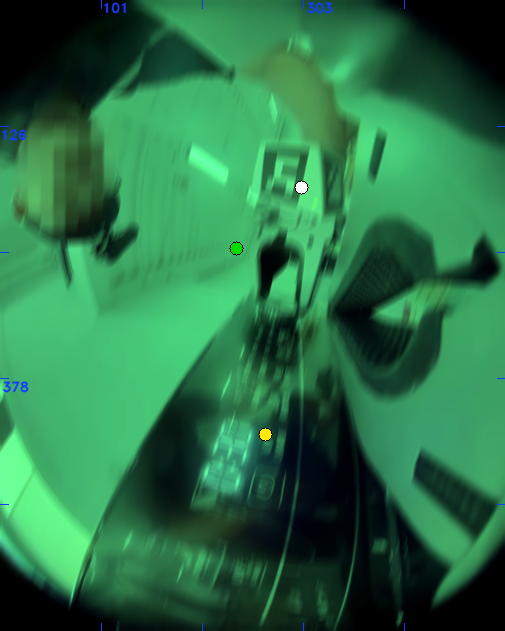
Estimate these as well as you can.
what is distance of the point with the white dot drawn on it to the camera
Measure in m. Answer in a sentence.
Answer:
Its depth is about 0.102 m.
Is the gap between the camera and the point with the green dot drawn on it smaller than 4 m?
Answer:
No.
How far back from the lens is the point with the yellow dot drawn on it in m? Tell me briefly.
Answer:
Looks like 0.079 m.
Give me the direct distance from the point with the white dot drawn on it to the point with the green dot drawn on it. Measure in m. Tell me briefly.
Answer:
5.411 m or so.
